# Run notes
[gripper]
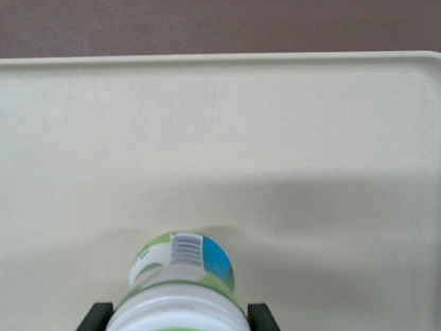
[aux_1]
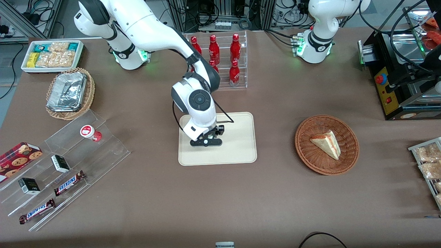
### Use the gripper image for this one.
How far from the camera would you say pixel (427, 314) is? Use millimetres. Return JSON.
{"estimate_mm": 254}

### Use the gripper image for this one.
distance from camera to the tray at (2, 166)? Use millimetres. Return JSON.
{"estimate_mm": 236}

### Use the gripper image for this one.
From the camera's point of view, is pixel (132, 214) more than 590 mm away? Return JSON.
{"estimate": false}

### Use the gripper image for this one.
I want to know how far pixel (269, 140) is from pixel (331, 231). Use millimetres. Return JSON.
{"estimate_mm": 67}

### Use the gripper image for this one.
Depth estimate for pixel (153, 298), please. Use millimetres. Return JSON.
{"estimate_mm": 129}

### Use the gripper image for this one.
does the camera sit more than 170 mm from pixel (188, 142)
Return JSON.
{"estimate": true}

